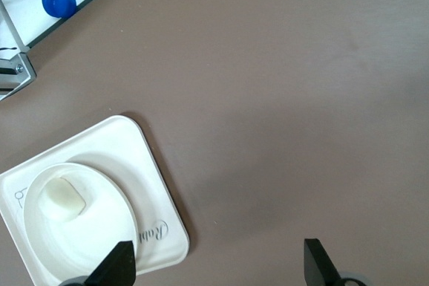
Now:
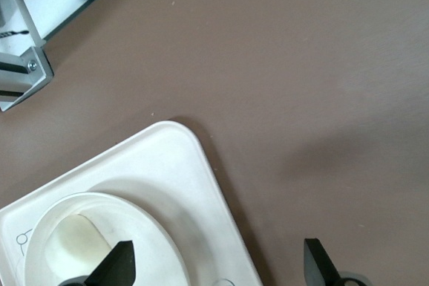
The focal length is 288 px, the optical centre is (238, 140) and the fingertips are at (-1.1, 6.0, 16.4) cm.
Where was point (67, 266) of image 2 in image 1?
[54, 211]
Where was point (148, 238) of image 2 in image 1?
[110, 193]
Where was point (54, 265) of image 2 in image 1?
[45, 211]
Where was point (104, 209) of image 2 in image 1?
[78, 174]
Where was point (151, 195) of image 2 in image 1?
[110, 164]
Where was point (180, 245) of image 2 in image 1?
[130, 199]
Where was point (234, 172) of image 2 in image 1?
[165, 151]
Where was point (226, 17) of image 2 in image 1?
[158, 44]
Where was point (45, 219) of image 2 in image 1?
[36, 181]
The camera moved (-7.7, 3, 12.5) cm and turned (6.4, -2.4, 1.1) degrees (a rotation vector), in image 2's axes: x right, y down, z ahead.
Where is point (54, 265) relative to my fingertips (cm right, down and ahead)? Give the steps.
In image 1: (45, 211)
Lens distortion: small
Without the rotation = (45, 211) rotated by (-6.4, 2.4, -1.1) degrees = (57, 247)
Disparity in y = 247 − 265 = -18 px
Pixels from centre = 247 − 140 = 107 px
Depth = (focal length × move down − pixels from centre × move ahead) ÷ disparity = (288 × 3 − 107 × 12.5) ÷ (-18) = (864 − 1337.5) ÷ (-18) = -473.5 ÷ (-18) = 26.3 cm
Right of the camera ≈ -17.0 cm
Down from the camera ≈ 11.6 cm
Offset = (right, down, depth) − fingertips = (-17.0, 11.6, 26.3) − (-1.1, 6.0, 16.4) = (-15.9, 5.6, 9.9) cm
Between the fingers? no
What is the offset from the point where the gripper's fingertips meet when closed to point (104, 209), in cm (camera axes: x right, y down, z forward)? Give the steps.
In image 1: (78, 174)
Lens distortion: small
Without the rotation = (78, 174) rotated by (-6.4, 2.4, -1.1) degrees = (91, 209)
Disparity in x = 91 − 104 = -13 px
Pixels from centre = 91 − 238 = -147 px
Depth = (focal length × move right − pixels from centre × move ahead) ÷ disparity = (288 × (-7.7) − (-147) × 12.5) ÷ (-13) = (-2217.6 − (-1837.5)) ÷ (-13) = -380.1 ÷ (-13) = 29.2 cm
Right of the camera ≈ -13.7 cm
Down from the camera ≈ 7.1 cm
Offset = (right, down, depth) − fingertips = (-13.7, 7.1, 29.2) − (-1.1, 6.0, 16.4) = (-12.6, 1.1, 12.8) cm
Between the fingers? no
